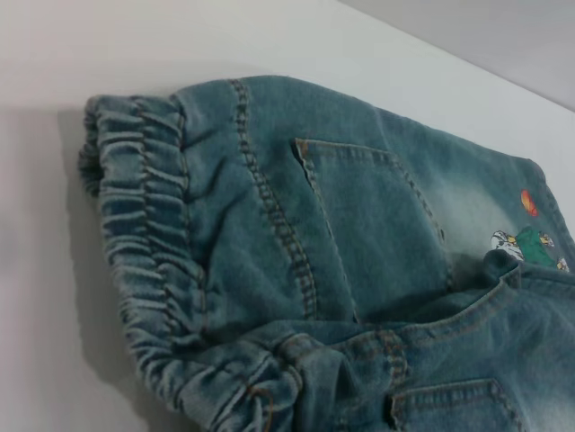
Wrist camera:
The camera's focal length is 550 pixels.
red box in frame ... no
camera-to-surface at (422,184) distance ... 401 mm
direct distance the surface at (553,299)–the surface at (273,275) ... 245 mm
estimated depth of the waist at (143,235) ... 224 mm
